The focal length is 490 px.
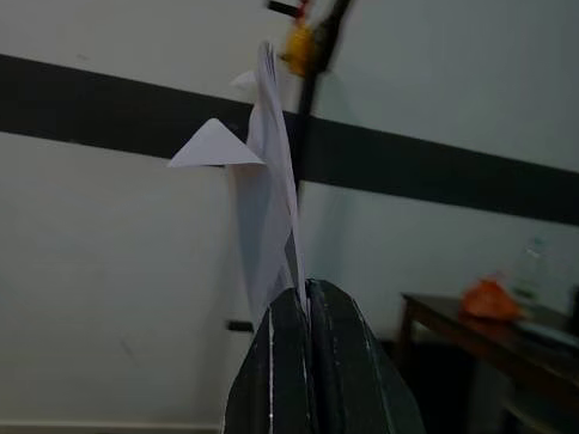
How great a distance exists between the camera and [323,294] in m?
0.09

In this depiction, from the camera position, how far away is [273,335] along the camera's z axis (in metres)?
0.08

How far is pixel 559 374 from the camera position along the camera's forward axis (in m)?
0.96

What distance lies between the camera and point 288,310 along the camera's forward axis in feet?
0.30

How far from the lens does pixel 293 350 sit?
3.12 inches

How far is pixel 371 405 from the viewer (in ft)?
0.23

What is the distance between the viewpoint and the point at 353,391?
0.07 meters
